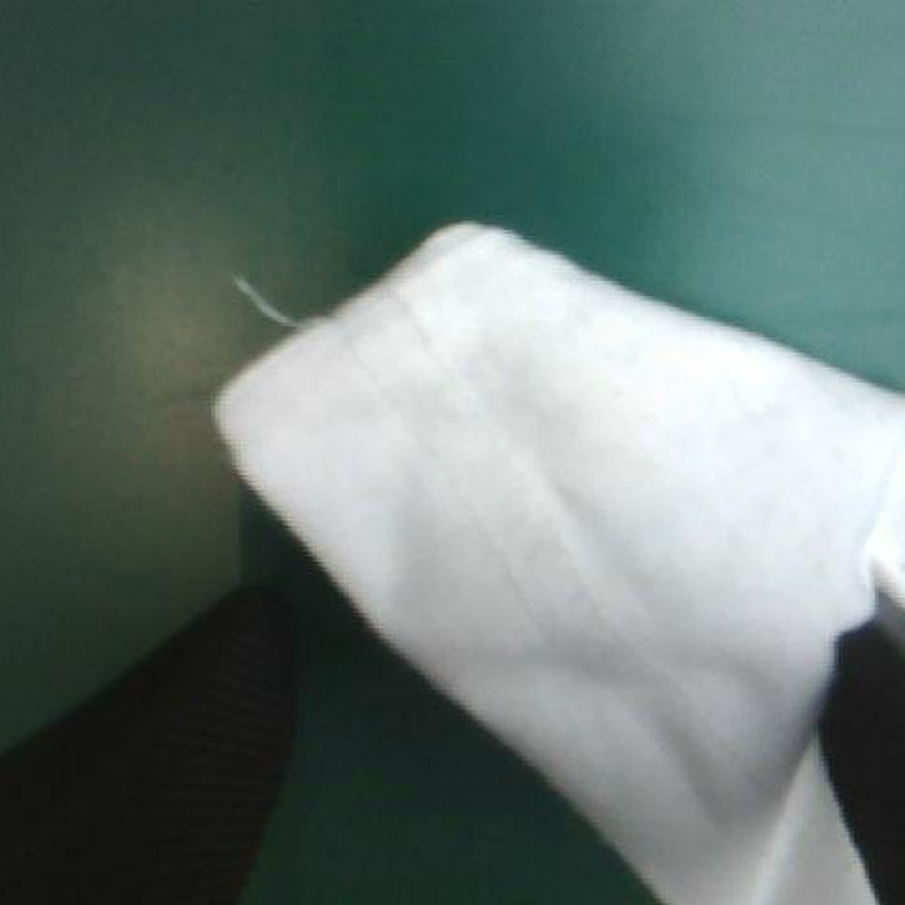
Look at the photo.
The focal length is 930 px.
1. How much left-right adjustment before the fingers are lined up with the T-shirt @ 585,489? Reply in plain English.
Best guess: 0.2 cm right.
